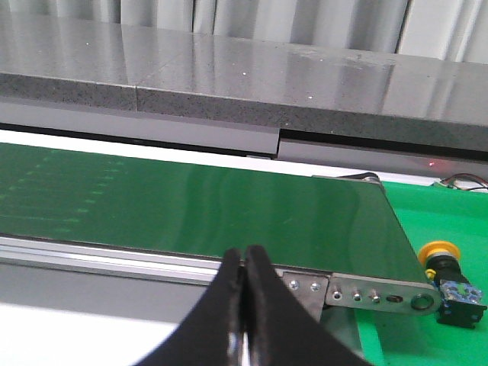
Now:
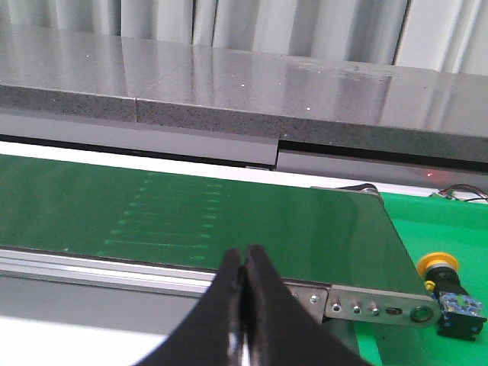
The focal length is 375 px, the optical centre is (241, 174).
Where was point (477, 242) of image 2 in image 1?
[478, 231]
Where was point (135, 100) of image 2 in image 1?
[135, 88]
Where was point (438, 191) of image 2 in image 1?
[440, 180]
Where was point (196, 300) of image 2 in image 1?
[197, 288]
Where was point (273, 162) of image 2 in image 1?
[274, 151]
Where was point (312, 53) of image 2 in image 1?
[314, 41]
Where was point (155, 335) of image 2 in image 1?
[156, 322]
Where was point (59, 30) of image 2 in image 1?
[58, 18]
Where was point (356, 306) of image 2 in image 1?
[357, 293]
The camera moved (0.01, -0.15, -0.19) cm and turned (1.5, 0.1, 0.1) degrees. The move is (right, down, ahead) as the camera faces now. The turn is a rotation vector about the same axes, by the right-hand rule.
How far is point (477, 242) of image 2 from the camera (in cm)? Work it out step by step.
Match in image 1: (478, 231)
Lens distortion: small
Corrected for the turn = (478, 231) rotated by (-1.5, -0.1, -0.1) degrees = (478, 241)
Shift in x = 478 - 477 = 1 px, too small to triangulate
Depth ≈ 47.5 cm
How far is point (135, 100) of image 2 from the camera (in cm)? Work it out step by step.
Match in image 1: (135, 88)
Lens distortion: small
Corrected for the turn = (135, 88) rotated by (-1.5, -0.1, -0.1) degrees = (135, 98)
Shift in y = 98 - 100 = -2 px, too small to triangulate
Depth ≈ 56.7 cm
